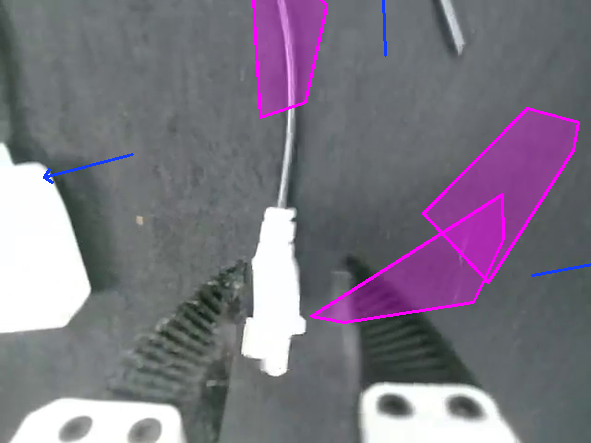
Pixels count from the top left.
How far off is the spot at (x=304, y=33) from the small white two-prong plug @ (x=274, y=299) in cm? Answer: A straight line from the small white two-prong plug @ (x=274, y=299) to the spot at (x=304, y=33) would be 8.0 centimeters long.
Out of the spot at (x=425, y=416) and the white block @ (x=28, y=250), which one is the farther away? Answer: Of the spot at (x=425, y=416) and the white block @ (x=28, y=250), the one with the larger depth is the white block @ (x=28, y=250).
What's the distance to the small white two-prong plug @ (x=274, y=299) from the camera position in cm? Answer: Looking through the camera, the small white two-prong plug @ (x=274, y=299) is about 12.7 centimeters away.
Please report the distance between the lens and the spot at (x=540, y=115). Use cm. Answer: Measured from the camera, the spot at (x=540, y=115) is 13.1 centimeters away.
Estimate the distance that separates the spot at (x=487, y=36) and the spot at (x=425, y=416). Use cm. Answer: Going straight from the spot at (x=487, y=36) to the spot at (x=425, y=416) covers 10.7 centimeters.
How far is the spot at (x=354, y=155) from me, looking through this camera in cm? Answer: Relative to the camera, the spot at (x=354, y=155) sits at a depth of 13.5 centimeters.
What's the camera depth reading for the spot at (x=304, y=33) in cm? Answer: Looking through the camera, the spot at (x=304, y=33) is about 12.4 centimeters away.
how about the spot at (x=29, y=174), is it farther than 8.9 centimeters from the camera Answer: yes
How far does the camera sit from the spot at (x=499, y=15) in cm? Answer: In this image, the depth of the spot at (x=499, y=15) is roughly 12.2 centimeters.
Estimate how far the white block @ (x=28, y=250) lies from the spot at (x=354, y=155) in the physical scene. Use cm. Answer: The straight-line distance between the spot at (x=354, y=155) and the white block @ (x=28, y=250) is 10.5 centimeters.
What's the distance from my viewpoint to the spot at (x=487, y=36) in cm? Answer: The distance between the camera and the spot at (x=487, y=36) comes out to 12.4 centimeters.
